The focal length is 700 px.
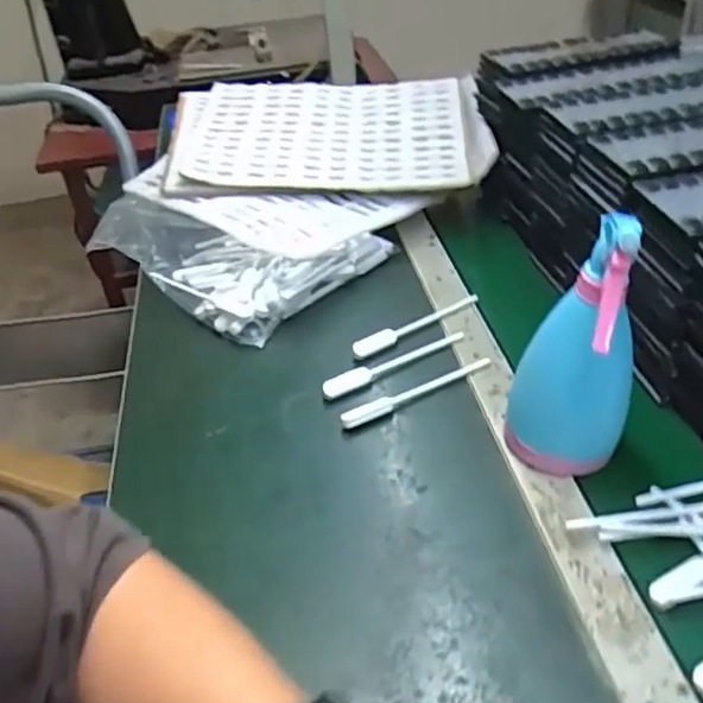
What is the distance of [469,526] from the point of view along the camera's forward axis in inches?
19.14

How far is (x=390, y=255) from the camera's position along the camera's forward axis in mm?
762

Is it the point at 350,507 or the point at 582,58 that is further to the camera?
the point at 582,58

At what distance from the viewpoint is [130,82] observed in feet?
4.315

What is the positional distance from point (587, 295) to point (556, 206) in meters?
0.230

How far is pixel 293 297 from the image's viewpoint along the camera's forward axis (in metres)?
0.677

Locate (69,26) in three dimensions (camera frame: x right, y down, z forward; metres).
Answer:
(-0.520, -0.599, 1.291)

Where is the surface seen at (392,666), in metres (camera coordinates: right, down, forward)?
(0.024, 0.183, 0.411)

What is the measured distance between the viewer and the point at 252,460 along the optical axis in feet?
1.794

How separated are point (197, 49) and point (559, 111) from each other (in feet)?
3.171

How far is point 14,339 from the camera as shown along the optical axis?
115.8 centimetres

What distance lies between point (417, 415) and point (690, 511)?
0.211m

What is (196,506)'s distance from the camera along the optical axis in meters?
0.516

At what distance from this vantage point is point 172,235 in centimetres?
76.4

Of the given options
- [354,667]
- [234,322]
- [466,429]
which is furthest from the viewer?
[234,322]

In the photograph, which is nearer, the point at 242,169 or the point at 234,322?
the point at 234,322

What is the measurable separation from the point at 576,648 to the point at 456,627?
0.070 m

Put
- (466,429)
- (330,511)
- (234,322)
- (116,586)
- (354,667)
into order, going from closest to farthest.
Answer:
1. (116,586)
2. (354,667)
3. (330,511)
4. (466,429)
5. (234,322)

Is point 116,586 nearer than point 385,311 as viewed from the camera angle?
Yes

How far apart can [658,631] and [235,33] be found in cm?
138.8

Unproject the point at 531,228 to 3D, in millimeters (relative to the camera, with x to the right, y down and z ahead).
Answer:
(188, -128, 729)

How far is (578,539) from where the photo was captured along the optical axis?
461mm

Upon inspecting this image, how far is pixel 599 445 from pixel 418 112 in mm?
518
